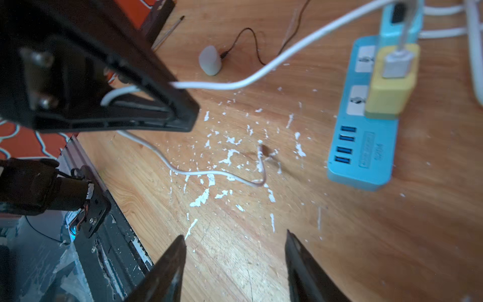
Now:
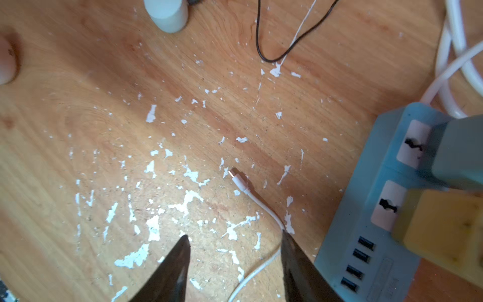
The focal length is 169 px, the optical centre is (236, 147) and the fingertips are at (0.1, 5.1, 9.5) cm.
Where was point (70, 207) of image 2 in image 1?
[167, 178]
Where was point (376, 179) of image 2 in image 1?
[344, 88]
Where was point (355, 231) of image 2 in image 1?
[337, 124]
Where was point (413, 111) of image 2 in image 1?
[359, 42]
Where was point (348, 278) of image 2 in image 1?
[339, 156]
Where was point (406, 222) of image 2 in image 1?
[367, 99]
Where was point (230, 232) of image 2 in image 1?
[259, 167]
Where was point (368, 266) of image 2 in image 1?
[354, 143]
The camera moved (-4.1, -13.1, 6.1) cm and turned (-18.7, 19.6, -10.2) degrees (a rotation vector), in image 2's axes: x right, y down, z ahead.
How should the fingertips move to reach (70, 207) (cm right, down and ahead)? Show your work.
Match in image 1: (167, 178)
Lens distortion: small
Without the rotation = (167, 178) rotated by (18.7, -19.6, 10.2) degrees = (84, 101)
Shift in y = 101 − 207 = -106 px
Pixels from centre = 101 − 147 = -46 px
Depth = (focal length × move down − pixels from centre × move ahead) / shift = (169 × (-13.1) − (-46) × 6.1) / (-106) = (-2213.9 − (-280.6)) / (-106) = -1933.3 / (-106) = 18.2 cm
Right of the camera ≈ -17.9 cm
Down from the camera ≈ 6.1 cm
Offset = (right, down, depth) − fingertips = (-17.9, 6.1, 18.2) − (0.1, 5.1, 9.5) = (-18.0, 1.0, 8.7) cm
If I closed now, would that point be between the fingertips? no
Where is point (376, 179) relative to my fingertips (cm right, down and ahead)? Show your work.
Match in image 1: (344, 88)
Lens distortion: small
Without the rotation = (344, 88) rotated by (18.7, -19.6, 10.2) degrees = (298, 49)
Shift in y = 49 − 179 = -130 px
Pixels from centre = 49 − 147 = -98 px
Depth = (focal length × move down − pixels from centre × move ahead) / shift = (169 × (-13.1) − (-98) × 6.1) / (-130) = (-2213.9 − (-597.8)) / (-130) = -1616.1 / (-130) = 12.4 cm
Right of the camera ≈ 10.3 cm
Down from the camera ≈ 2.2 cm
Offset = (right, down, depth) − fingertips = (10.3, 2.2, 12.4) − (0.1, 5.1, 9.5) = (10.2, -2.9, 2.9) cm
If I closed now, would that point be between the fingertips? no
